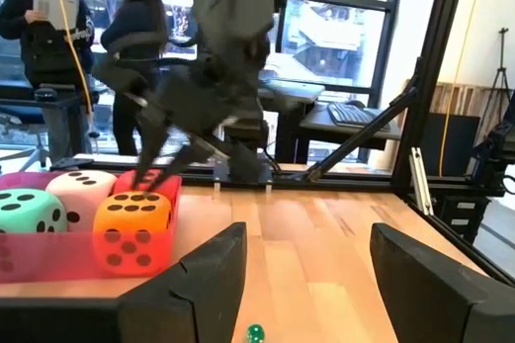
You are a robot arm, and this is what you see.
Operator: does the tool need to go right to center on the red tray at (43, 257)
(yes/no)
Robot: no
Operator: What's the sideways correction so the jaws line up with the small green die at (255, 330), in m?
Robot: 0.033 m to the left
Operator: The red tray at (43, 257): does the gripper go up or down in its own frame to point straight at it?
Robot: down
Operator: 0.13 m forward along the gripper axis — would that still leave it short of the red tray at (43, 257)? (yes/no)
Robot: yes
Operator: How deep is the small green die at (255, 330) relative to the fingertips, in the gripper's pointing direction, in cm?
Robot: 15.9 cm
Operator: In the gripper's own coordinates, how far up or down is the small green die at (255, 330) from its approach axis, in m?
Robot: 0.201 m down
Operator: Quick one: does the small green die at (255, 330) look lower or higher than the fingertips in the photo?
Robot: lower
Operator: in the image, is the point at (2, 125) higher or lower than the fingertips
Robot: higher
